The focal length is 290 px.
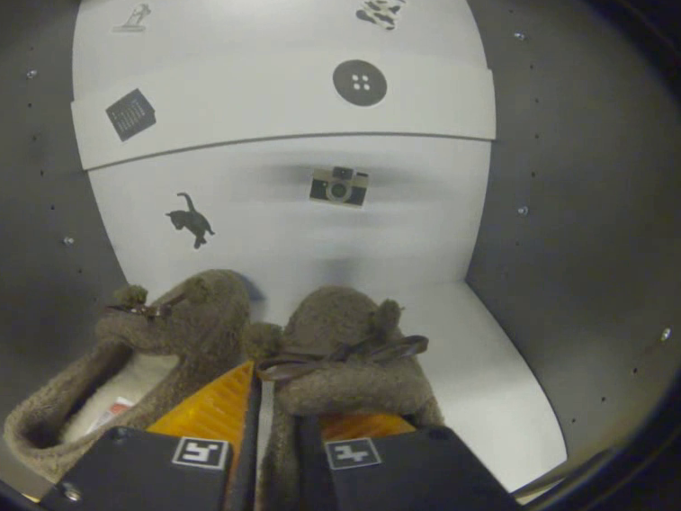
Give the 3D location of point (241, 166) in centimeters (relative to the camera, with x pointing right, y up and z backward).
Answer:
(-6.7, 7.1, -18.5)

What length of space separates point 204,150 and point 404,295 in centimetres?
21.1

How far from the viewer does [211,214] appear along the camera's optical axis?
200 millimetres

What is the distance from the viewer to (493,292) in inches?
8.91

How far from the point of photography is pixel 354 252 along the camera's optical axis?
0.234 meters

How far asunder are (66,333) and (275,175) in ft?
0.690

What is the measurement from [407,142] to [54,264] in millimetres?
277

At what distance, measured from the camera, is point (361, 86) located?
0.166 meters

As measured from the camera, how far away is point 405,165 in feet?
0.662

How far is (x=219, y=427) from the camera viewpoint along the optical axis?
0.073 metres

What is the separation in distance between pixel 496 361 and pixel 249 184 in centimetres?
23.1

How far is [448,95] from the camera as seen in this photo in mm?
175

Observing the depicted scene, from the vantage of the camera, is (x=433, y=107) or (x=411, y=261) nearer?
(x=433, y=107)

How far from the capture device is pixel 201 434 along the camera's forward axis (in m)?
0.066

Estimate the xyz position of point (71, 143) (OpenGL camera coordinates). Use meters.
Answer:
(-0.204, 0.104, -0.135)

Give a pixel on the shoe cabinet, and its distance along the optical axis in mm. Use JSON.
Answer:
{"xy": [487, 372], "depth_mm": 162}

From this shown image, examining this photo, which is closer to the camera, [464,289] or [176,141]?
[176,141]

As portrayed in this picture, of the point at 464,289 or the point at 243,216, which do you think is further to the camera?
the point at 464,289
